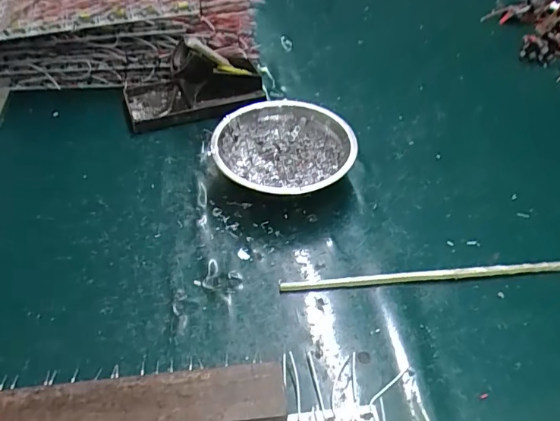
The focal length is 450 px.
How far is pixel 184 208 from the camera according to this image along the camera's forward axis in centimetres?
40.0

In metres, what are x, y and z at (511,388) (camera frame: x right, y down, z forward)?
(0.148, 0.114, 0.289)

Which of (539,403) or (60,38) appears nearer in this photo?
(539,403)

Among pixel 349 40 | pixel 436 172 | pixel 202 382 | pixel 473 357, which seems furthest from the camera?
pixel 349 40

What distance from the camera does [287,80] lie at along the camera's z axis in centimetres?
54.8

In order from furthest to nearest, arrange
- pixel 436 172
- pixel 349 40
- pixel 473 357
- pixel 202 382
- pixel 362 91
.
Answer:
pixel 349 40, pixel 362 91, pixel 436 172, pixel 473 357, pixel 202 382

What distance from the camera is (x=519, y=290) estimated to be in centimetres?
33.7

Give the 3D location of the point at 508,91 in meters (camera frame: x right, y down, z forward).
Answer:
(0.271, -0.141, 0.533)

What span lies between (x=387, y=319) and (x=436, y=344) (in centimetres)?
3.6

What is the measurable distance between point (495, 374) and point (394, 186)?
18.1 cm

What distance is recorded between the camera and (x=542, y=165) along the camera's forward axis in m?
0.440

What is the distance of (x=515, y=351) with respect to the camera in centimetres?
30.5

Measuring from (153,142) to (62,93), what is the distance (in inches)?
6.81

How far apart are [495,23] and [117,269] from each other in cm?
59.4

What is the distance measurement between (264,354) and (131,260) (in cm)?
13.6

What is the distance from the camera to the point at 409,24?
0.606 m

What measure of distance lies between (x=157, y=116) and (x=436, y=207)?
0.310 meters

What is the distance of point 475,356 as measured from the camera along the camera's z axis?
0.304 m

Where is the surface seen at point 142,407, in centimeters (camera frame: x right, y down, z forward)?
(-8.1, 11.6, 26.5)

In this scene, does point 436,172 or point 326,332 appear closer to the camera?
point 326,332

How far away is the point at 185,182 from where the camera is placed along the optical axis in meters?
0.428

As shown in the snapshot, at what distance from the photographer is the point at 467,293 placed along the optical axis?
0.337 m

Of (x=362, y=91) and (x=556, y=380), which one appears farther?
(x=362, y=91)
